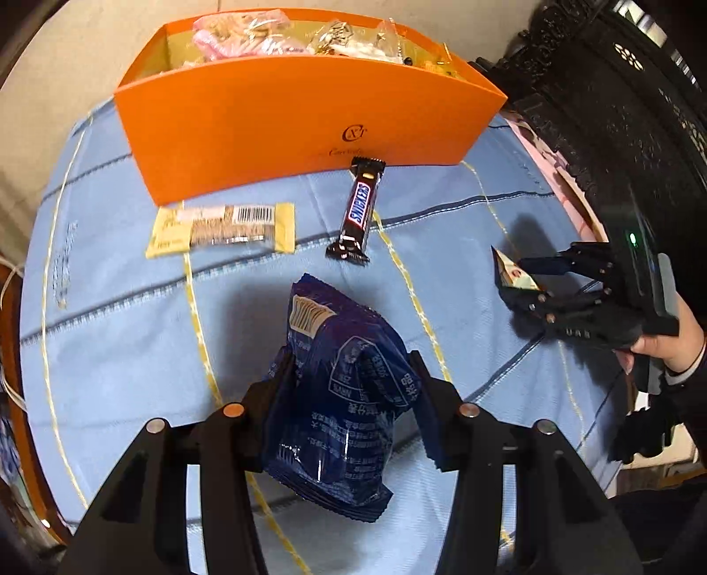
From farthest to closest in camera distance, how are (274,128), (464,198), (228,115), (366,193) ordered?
(464,198), (366,193), (274,128), (228,115)

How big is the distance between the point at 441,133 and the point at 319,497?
293 mm

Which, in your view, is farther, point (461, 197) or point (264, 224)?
point (461, 197)

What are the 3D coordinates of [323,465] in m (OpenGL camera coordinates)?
(-0.010, -0.062, -0.083)

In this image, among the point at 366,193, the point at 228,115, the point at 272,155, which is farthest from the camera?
the point at 366,193

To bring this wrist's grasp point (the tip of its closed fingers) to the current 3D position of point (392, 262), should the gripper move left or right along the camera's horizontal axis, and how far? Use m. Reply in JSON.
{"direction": "right", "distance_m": 0.030}

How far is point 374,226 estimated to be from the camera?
199 millimetres

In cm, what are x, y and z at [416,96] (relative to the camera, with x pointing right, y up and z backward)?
(5.3, 15.6, -17.2)

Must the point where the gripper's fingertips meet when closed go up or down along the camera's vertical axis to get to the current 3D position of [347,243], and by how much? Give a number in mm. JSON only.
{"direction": "up", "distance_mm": 68}

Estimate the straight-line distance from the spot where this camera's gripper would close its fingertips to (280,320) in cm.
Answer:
5.0

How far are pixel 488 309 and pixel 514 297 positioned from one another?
3.0 centimetres

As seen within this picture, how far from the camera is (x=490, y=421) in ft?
0.220

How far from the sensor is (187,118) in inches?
4.76

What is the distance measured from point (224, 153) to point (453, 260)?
191 mm

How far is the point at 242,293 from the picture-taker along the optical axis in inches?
6.07

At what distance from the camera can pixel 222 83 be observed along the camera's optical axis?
111mm

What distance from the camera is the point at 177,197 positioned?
0.172m

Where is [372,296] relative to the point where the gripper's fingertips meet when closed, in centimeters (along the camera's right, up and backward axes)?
(1.5, 3.2, -4.3)

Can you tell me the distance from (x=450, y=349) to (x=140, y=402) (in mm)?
198

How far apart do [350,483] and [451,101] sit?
0.274 metres

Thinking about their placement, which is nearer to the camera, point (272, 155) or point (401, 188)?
point (272, 155)

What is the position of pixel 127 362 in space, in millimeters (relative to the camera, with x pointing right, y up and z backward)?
(-133, -42, -118)

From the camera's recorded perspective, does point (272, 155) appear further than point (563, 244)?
No

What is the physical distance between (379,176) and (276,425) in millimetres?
208

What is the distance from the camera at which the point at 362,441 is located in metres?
0.085

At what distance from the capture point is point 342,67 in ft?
0.430

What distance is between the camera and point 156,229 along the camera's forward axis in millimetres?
156
